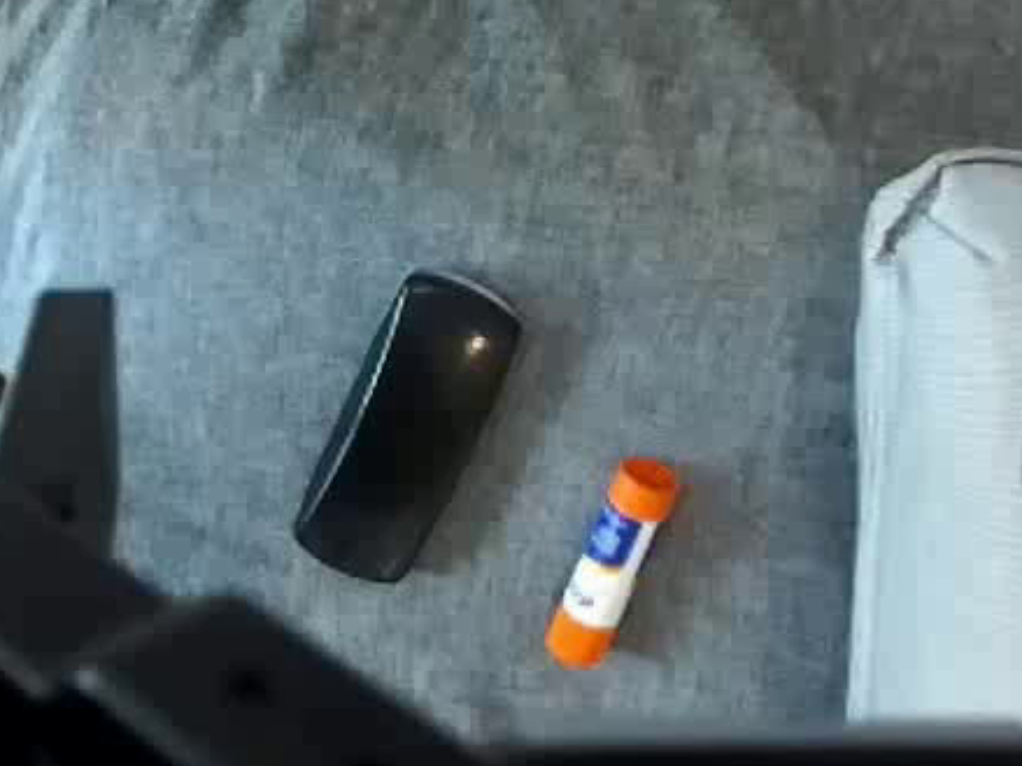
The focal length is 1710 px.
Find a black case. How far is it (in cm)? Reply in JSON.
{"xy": [413, 424], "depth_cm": 80.3}
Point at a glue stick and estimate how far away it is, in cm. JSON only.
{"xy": [611, 564], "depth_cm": 78.0}
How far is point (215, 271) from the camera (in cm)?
84.6
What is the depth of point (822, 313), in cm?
76.4
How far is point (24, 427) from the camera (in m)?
0.13
